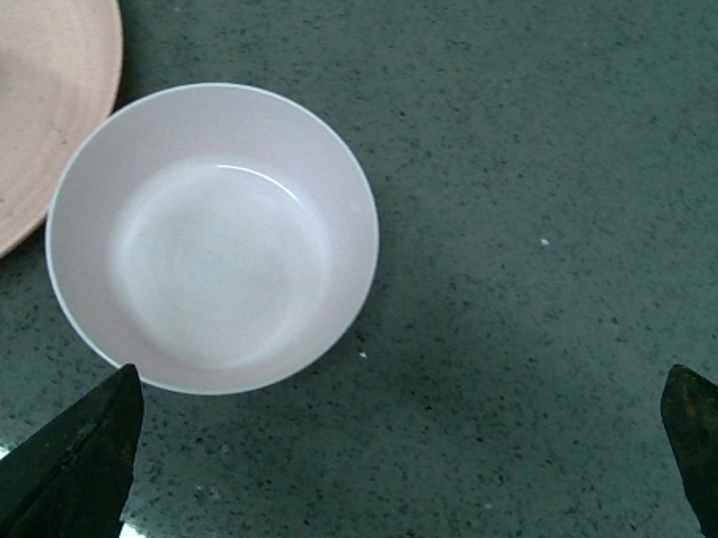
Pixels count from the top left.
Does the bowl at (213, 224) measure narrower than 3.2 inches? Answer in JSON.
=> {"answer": false}
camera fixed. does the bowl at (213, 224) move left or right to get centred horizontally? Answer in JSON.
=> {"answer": "right"}
